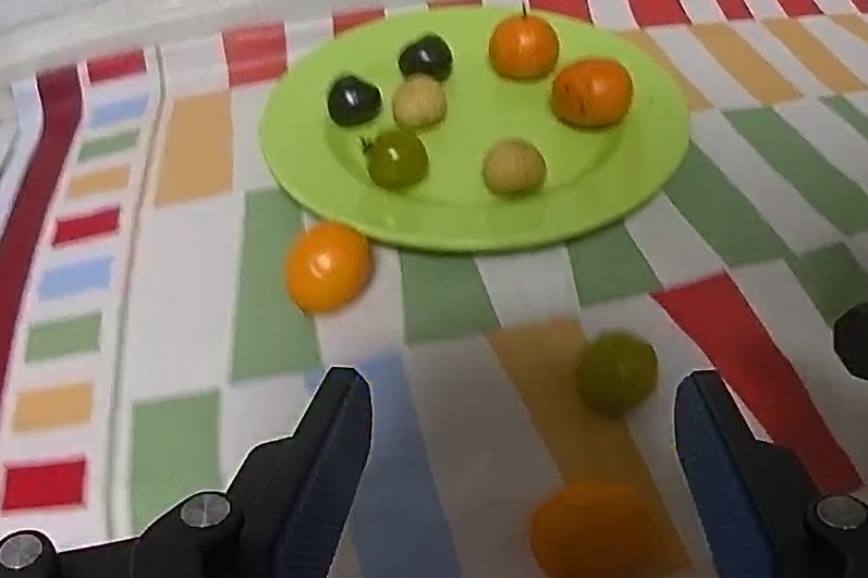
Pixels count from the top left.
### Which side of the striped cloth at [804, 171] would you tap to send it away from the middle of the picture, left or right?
left

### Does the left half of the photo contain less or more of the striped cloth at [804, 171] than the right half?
less

